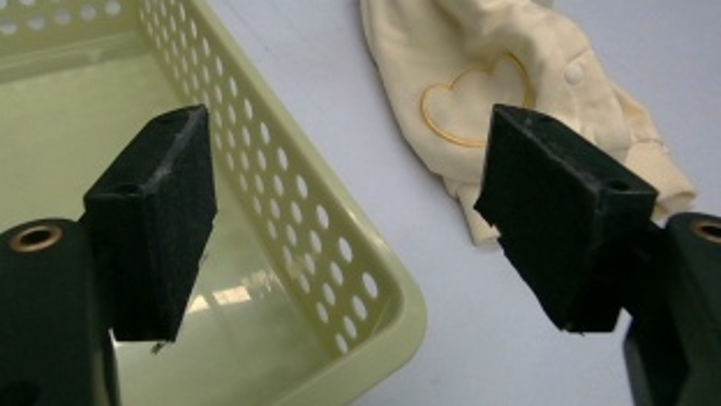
> I'd like the distance from the camera to point x=673, y=277. Roughly is fine. Use a full sentence.
From the viewpoint of this photo, point x=673, y=277 is 72 mm away.
> depth from camera for point x=608, y=234
Roughly is fine. Use a full sentence.
Measured from the camera, point x=608, y=234 is 79 mm away.
> Please estimate how far point x=435, y=211 lies from point x=121, y=130. Roughly is fine. Use a full sentence.
The distance separating point x=435, y=211 and point x=121, y=130 is roughly 180 mm.
> what depth is point x=655, y=95 at
Roughly is fine. Use a full sentence.
The range from the camera to point x=655, y=95 is 383 mm.
> Checking: how far is point x=652, y=354 from my camera right now? Roughly is fine. Use a full sentence.
Point x=652, y=354 lies at roughly 75 mm from the camera.
